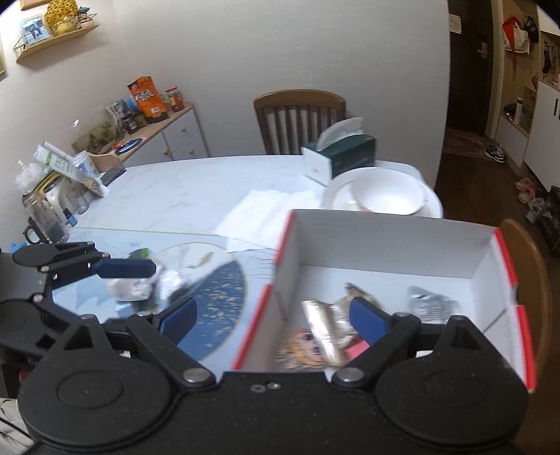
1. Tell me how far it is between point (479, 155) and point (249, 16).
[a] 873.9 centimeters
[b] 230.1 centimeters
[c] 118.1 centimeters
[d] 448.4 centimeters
b
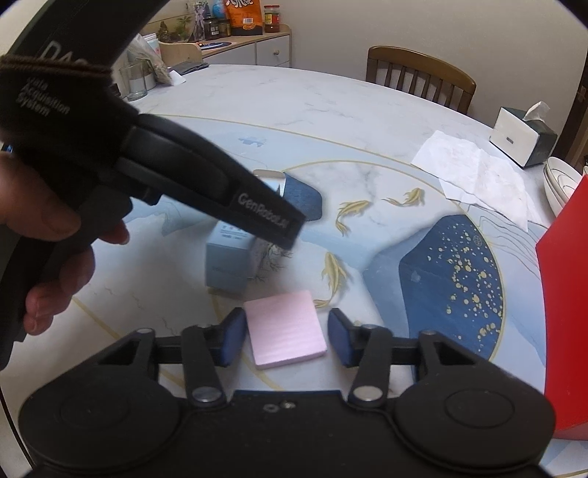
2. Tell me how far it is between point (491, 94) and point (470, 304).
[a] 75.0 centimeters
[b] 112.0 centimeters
b
